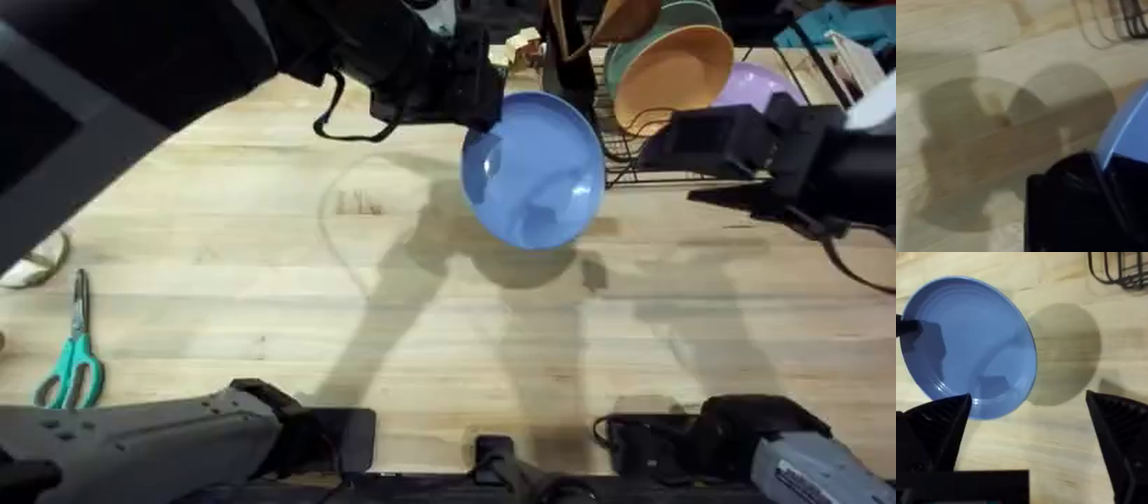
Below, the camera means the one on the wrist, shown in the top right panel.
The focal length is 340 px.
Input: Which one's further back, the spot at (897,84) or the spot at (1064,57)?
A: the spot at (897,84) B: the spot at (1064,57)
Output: B: the spot at (1064,57)
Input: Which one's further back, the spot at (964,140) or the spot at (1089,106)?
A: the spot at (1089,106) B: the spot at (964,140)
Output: A: the spot at (1089,106)
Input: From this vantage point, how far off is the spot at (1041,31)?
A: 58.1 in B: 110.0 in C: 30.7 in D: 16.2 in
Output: D: 16.2 in
